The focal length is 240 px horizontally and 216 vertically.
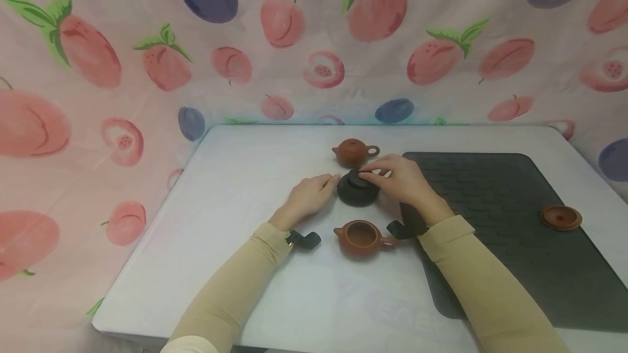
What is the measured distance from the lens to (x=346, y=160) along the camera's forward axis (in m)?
0.583

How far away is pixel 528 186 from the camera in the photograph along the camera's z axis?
1.682 ft

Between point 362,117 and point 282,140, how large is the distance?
24.3 centimetres

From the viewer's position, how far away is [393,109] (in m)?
0.639

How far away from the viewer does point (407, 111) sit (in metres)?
0.643

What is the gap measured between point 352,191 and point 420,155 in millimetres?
234

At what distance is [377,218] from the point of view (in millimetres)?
494

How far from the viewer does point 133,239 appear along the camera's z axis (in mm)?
474

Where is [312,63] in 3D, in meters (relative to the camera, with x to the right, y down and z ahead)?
(-0.001, -0.290, 0.539)

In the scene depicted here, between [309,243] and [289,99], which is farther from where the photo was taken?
[289,99]

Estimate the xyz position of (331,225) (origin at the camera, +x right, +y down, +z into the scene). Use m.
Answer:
(0.038, 0.112, 0.492)

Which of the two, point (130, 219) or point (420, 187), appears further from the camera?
point (130, 219)

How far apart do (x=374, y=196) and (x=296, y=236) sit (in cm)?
19.8

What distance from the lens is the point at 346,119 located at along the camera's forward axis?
27.35 inches

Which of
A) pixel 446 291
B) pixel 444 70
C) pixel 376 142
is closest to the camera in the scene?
pixel 446 291

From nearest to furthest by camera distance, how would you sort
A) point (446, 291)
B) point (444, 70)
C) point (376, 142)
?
point (446, 291) → point (444, 70) → point (376, 142)

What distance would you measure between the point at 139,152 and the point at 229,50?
1.021 feet

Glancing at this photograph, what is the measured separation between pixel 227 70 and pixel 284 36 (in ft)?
0.595

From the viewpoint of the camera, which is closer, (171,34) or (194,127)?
(171,34)

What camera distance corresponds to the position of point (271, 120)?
71.8 centimetres

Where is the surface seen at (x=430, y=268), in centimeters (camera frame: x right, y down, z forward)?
(19.9, 17.1, 39.8)

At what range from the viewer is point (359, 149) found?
57.5 centimetres

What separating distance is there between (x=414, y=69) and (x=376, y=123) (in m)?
0.199
